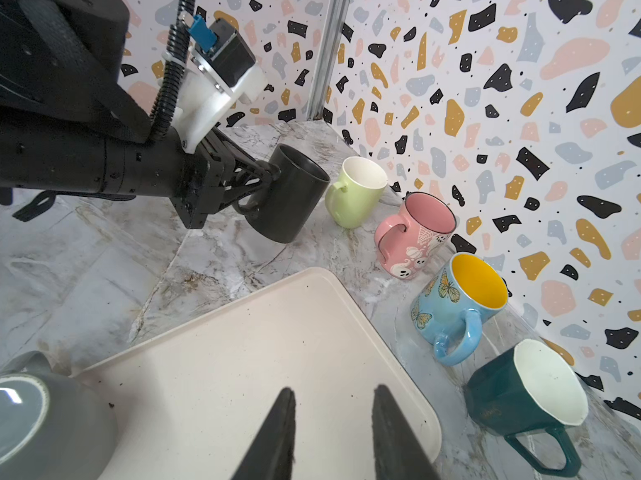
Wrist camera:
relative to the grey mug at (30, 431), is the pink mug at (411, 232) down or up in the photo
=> Up
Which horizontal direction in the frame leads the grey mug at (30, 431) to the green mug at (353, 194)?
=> Right
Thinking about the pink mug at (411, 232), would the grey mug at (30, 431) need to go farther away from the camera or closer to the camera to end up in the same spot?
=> Farther
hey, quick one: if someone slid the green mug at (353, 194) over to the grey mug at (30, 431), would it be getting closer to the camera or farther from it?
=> Closer
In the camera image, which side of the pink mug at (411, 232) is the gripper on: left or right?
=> Left
